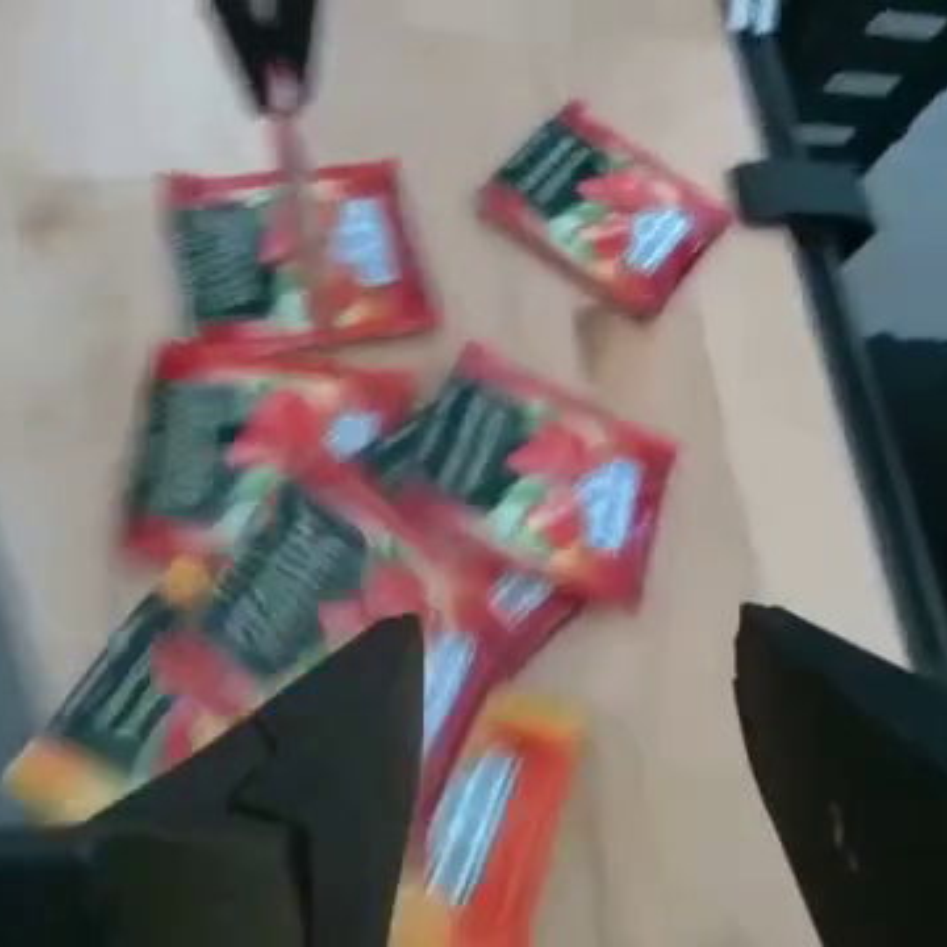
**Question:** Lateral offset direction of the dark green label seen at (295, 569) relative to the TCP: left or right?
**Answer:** That's left.

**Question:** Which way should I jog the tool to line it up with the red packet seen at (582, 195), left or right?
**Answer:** Easy: right.

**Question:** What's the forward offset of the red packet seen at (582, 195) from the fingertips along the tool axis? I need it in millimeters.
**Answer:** About 219 millimeters along the axis.

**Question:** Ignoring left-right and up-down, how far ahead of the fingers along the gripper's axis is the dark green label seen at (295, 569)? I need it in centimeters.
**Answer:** Looks like 10.6 centimeters.

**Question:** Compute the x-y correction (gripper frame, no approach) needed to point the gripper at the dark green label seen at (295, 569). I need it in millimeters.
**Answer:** It's 63 millimeters to the left and 42 millimeters down in the gripper's frame.

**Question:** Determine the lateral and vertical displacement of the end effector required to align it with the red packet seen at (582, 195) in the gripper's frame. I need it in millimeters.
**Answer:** In the tool frame, pointing the fingers straight at the red packet seen at (582, 195) calls for a shift of 20 millimeters to the right and 48 millimeters up.

